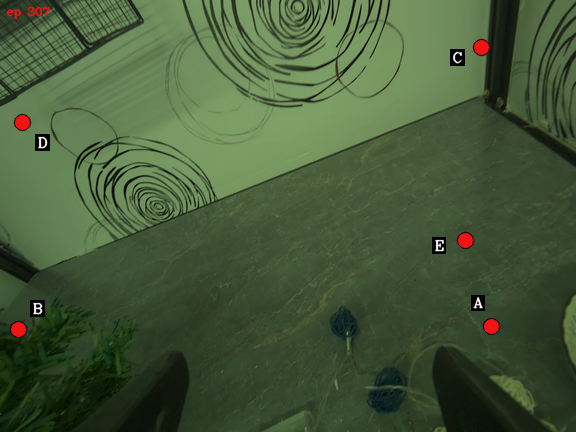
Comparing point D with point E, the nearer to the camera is point E.
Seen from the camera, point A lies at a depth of 235 mm.
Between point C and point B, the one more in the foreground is point B.
